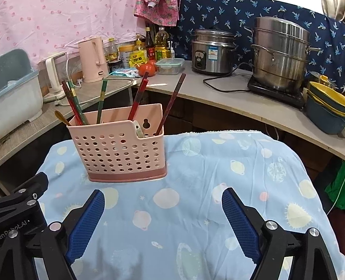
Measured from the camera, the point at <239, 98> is 24.8 in away.
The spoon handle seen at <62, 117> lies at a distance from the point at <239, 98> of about 24.3 in.
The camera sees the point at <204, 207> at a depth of 11.4 in.
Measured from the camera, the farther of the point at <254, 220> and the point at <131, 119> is the point at <131, 119>.
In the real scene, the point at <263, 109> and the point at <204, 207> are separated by 18.2 in, point to point.
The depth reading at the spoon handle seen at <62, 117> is 10.1 in.
